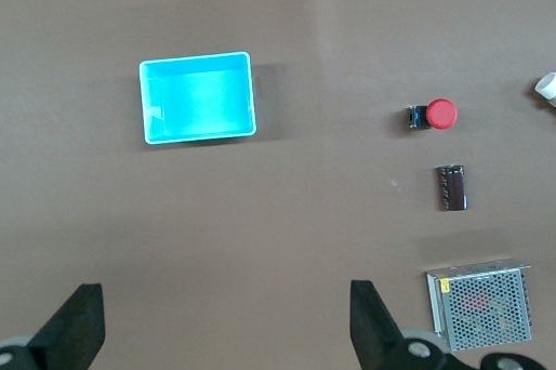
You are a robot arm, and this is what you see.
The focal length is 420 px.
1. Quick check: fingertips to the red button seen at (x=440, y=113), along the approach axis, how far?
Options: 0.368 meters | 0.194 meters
0.368 meters
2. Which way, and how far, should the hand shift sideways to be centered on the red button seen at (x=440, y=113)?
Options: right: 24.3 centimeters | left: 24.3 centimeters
right: 24.3 centimeters
